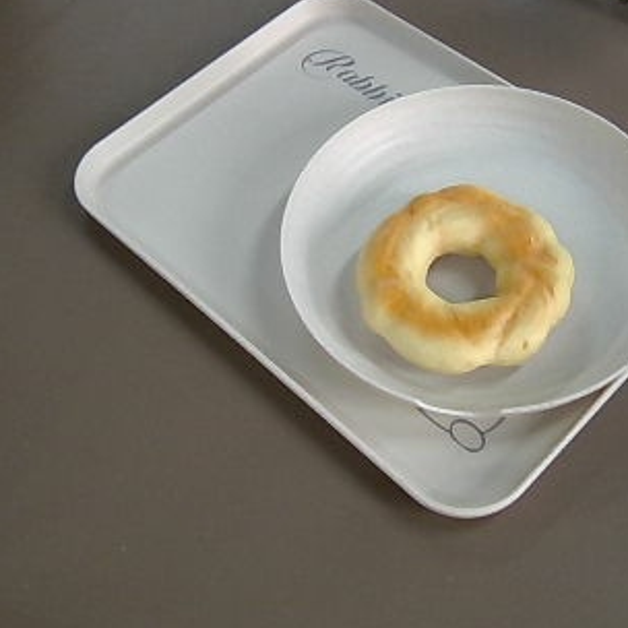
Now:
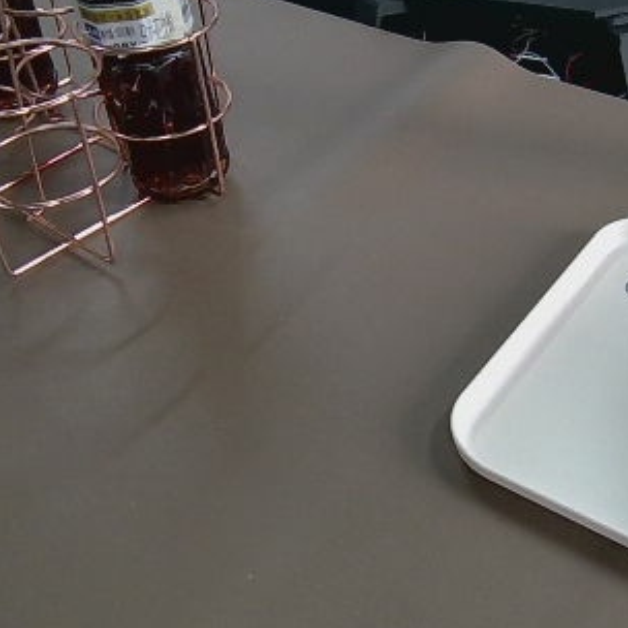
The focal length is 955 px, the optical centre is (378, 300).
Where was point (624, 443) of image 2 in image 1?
[223, 199]
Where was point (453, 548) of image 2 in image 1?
[47, 267]
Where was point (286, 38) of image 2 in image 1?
out of view
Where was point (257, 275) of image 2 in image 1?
out of view
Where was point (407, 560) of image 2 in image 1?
[8, 272]
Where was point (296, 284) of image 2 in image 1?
[26, 28]
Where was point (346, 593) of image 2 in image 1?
out of view
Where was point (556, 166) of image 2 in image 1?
out of view
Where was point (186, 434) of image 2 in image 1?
out of view
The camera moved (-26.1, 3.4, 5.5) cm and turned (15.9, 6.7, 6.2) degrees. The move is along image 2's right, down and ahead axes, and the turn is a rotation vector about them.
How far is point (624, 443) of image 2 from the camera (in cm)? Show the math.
In image 1: (223, 199)
Lens distortion: small
With the camera's turn undone = (223, 199) rotated by (-15.9, -6.7, -6.2) degrees = (107, 491)
Parallax in x = 107 − 624 = -517 px
Pixels from centre = 107 − 378 = -271 px
Depth = (focal length × move right − pixels from centre × move ahead) ÷ parallax = (955 × (-26.1) − (-271) × 5.5) ÷ (-517) = (-24925.5 − (-1490.5)) ÷ (-517) = -23435 ÷ (-517) = 45.3 cm
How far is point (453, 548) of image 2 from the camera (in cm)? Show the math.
In image 1: (47, 267)
Lens distortion: small
With the camera's turn undone = (47, 267) rotated by (-15.9, -6.7, -6.2) degrees = (-86, 588)
Parallax in x = -86 − 453 = -539 px
Pixels from centre = -86 − 378 = -464 px
Depth = (focal length × move right − pixels from centre × move ahead) ÷ parallax = (955 × (-26.1) − (-464) × 5.5) ÷ (-539) = (-24925.5 − (-2552)) ÷ (-539) = -22373.5 ÷ (-539) = 41.5 cm
